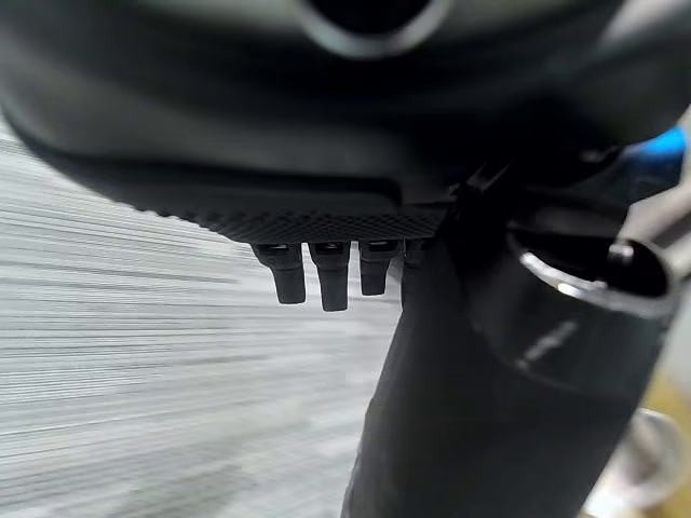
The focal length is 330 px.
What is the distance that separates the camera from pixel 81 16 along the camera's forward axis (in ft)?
0.12

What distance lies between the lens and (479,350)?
59mm

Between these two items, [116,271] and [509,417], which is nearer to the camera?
[509,417]

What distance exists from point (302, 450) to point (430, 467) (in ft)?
1.48

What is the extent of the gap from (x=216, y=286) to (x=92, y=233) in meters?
0.18

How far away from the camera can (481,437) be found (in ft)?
0.20

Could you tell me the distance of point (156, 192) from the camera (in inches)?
2.34

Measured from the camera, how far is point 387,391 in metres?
0.08

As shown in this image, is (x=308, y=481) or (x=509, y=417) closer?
(x=509, y=417)

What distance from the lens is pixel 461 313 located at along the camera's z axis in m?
0.06

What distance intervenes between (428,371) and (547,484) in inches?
1.16

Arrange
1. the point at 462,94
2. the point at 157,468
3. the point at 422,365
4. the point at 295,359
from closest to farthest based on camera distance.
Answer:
the point at 462,94
the point at 422,365
the point at 157,468
the point at 295,359

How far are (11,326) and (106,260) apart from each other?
12.5 cm

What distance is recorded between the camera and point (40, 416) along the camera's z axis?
0.34m

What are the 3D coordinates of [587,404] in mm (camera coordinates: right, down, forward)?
(37, 22, 54)

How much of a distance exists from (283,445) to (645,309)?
484 mm

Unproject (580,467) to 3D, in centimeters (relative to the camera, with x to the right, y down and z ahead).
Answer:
(4.0, 3.6, 6.0)

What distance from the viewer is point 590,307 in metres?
0.05

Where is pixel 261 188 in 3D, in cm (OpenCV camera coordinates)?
(-1.8, -1.5, 6.0)

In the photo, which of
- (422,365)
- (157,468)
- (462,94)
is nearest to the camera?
(462,94)

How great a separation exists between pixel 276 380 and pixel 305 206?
1.547 ft

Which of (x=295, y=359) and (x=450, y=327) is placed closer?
(x=450, y=327)

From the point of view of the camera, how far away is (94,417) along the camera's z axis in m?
0.36
